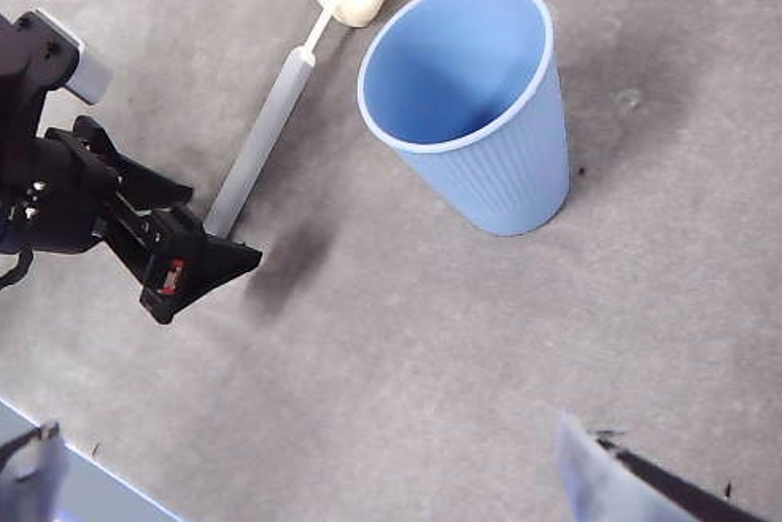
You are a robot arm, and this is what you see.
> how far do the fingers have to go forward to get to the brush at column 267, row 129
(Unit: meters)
The brush at column 267, row 129: 0.37 m.
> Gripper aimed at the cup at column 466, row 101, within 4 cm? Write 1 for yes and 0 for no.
0
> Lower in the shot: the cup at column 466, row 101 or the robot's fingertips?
The robot's fingertips are lower in the shot.
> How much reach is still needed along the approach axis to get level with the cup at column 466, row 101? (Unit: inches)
10 in forward.
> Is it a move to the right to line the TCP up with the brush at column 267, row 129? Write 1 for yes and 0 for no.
0
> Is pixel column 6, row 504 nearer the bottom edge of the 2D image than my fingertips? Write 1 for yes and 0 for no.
1.
